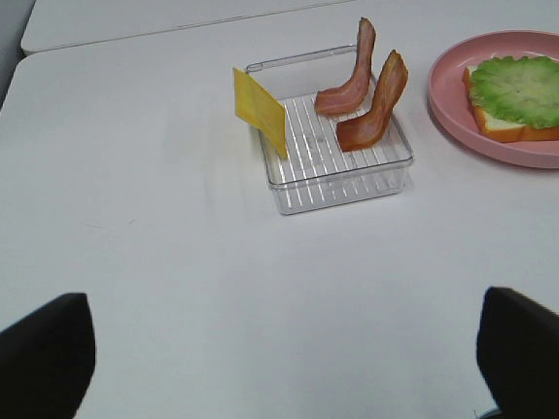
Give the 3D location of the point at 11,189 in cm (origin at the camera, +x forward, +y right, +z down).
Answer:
(51.6, -28.4, -2.2)

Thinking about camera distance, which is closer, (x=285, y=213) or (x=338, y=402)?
(x=338, y=402)

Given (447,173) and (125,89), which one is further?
(125,89)

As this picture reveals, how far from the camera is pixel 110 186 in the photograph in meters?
0.504

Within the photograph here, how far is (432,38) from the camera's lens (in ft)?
2.020

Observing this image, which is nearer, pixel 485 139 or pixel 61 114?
pixel 485 139

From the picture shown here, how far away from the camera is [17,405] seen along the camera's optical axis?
9.0cm

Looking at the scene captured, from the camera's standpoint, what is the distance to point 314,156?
1.648 feet

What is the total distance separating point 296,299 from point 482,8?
503mm

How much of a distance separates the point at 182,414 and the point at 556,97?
0.450 meters

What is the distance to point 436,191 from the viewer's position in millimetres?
459

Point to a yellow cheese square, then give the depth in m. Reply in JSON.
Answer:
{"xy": [261, 109], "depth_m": 0.486}

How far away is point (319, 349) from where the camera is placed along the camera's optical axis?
372 mm

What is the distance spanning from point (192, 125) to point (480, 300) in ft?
1.160

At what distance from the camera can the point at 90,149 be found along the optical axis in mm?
544

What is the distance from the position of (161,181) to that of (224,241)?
10.9 centimetres

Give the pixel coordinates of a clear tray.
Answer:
(337, 180)

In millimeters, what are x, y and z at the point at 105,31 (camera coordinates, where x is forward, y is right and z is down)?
(703, -254, -260)

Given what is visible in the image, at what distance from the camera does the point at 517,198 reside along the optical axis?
0.443 m
